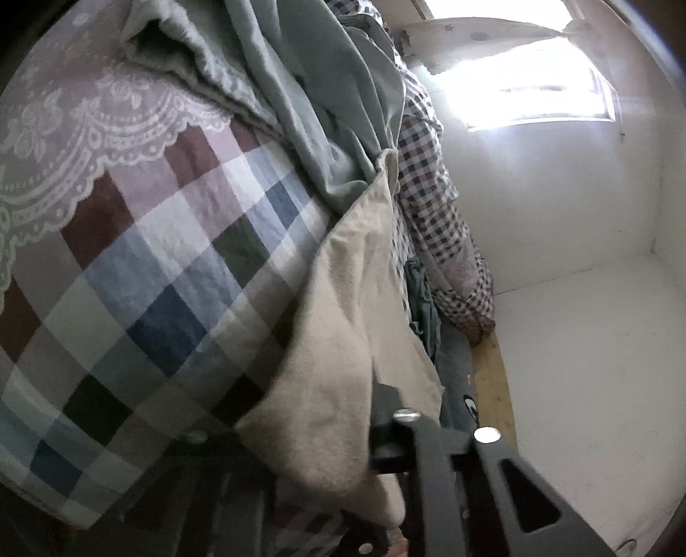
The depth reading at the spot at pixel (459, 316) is 123.4 centimetres.
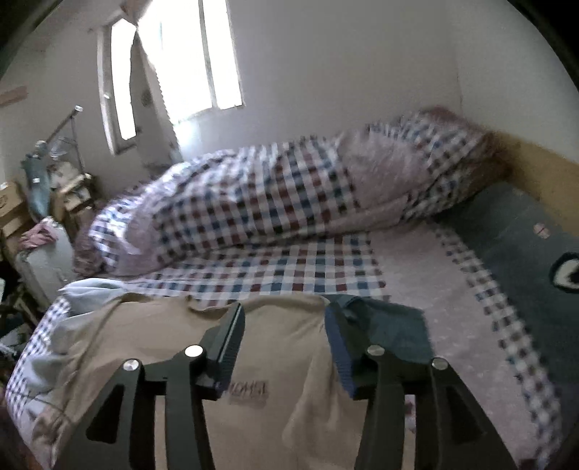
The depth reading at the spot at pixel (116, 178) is 111.3 centimetres.
